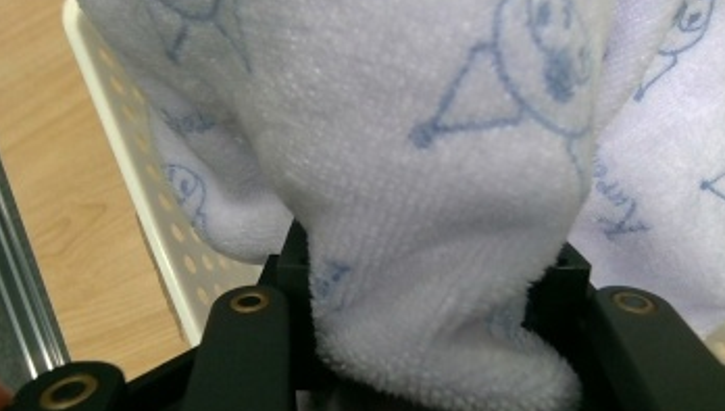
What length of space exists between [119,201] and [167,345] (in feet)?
0.301

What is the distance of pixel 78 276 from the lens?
274 millimetres

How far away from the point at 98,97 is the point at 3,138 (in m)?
0.152

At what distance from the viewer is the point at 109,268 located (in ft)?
0.893

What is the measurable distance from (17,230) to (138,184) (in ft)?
3.416

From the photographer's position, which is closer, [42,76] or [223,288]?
[223,288]

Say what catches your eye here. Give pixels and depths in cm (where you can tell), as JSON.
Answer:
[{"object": "towel", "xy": [423, 182]}, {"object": "basket wall", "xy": [134, 170], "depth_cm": 19.0}]

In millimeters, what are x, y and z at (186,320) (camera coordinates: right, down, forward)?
(-70, 46, 179)

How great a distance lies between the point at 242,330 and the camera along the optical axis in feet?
0.222

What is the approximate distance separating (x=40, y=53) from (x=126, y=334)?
0.617 ft

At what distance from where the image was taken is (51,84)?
290 millimetres

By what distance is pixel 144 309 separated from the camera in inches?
10.50

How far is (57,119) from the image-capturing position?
0.943 feet

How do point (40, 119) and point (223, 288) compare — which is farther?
point (40, 119)

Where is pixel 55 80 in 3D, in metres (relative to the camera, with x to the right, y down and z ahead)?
(-0.195, -0.079, 0.290)

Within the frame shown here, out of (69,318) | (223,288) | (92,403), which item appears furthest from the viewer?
(69,318)

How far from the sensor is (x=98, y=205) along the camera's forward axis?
0.278 m

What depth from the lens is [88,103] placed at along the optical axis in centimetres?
28.6
